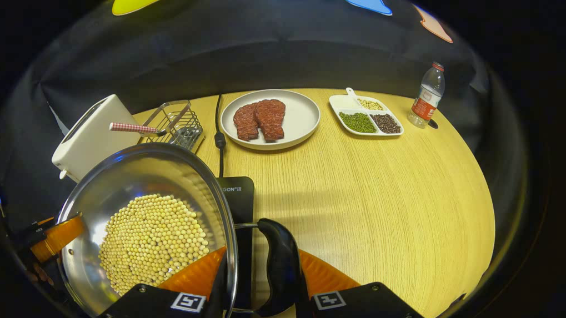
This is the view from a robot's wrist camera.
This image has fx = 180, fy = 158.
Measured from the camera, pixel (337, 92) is 47.3 centimeters away.
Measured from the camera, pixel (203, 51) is 35.2 centimeters away.
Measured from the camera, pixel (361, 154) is 31.6 centimeters away.
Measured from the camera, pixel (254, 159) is 31.5 centimeters away.
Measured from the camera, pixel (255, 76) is 44.4 centimeters away.
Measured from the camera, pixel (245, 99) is 40.3 centimeters away.
